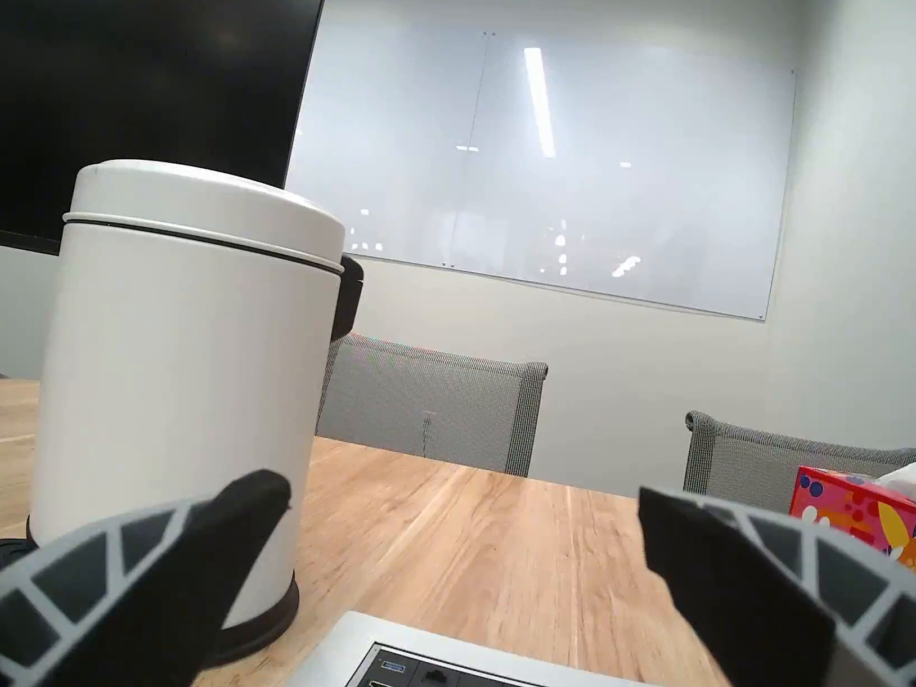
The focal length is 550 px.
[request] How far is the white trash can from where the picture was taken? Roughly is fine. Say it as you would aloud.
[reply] twenty-six centimetres
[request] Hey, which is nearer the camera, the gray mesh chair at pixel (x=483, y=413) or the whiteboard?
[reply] the gray mesh chair
